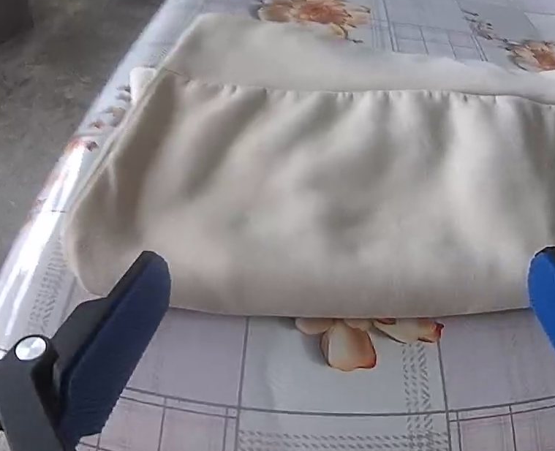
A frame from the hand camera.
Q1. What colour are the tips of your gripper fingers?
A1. Dark blue.

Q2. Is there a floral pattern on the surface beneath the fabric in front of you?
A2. Yes, the covering under the fabric has flowers printed on it.

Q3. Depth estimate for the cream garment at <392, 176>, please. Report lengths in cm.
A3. 25.4 centimetres.

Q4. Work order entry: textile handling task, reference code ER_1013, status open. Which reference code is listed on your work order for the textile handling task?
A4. The reference code listed is ER_1013.

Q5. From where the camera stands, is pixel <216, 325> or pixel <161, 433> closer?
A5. Pixel <161, 433>.

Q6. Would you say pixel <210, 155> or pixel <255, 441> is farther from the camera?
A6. Pixel <210, 155>.

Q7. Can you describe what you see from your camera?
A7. A piece of cream fabric, apparently folded, lies on a table covered with a shiny, patterned cloth. My two gripper fingers show at the left and right edges of the view. A patch of grey floor is visible at the upper left.

